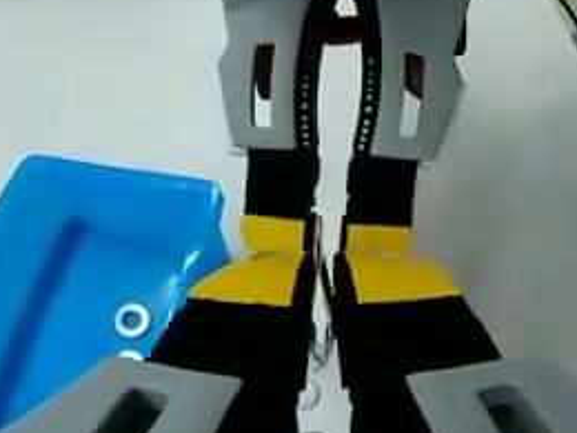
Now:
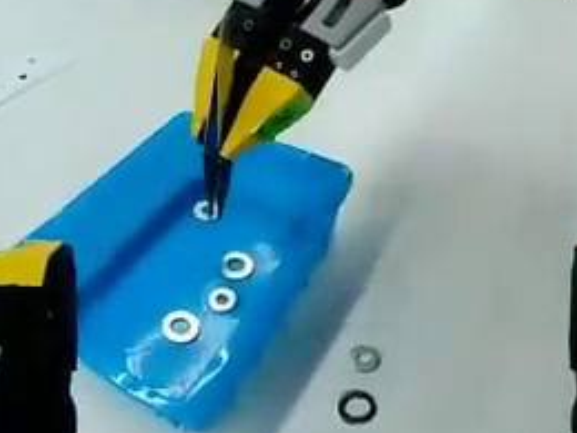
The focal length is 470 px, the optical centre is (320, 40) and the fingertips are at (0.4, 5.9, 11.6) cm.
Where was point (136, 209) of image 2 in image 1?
[18, 279]
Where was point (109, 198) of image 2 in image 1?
out of view
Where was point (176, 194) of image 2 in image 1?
[52, 247]
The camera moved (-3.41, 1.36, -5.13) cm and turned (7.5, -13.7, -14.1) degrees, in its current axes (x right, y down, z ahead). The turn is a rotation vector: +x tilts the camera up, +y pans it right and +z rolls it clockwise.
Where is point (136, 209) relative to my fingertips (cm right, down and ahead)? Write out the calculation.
In image 1: (18, 279)
Lens distortion: too large to triangulate
Depth by eye ≈ 25.7 cm
Right of the camera ≈ -11.2 cm
Down from the camera ≈ 10.3 cm
From the fingertips = (right, down, depth) - fingertips = (-11.2, 10.3, 25.7) - (0.4, 5.9, 11.6) = (-11.6, 4.4, 14.1) cm
Between the fingers? no
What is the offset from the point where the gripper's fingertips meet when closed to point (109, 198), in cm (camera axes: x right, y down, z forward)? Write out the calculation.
In image 1: out of view, so can't triangulate
Depth by eye ≈ 23.7 cm
Right of the camera ≈ -12.0 cm
Down from the camera ≈ 9.0 cm
From the fingertips = (right, down, depth) - fingertips = (-12.0, 9.0, 23.7) - (0.4, 5.9, 11.6) = (-12.4, 3.1, 12.1) cm
Between the fingers? no
